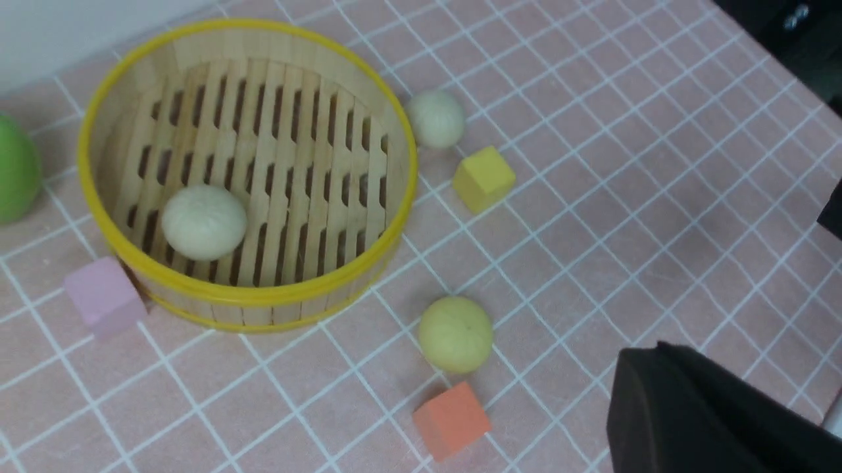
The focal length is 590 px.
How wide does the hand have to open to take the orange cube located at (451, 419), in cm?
4.6
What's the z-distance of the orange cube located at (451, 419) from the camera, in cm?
38.3
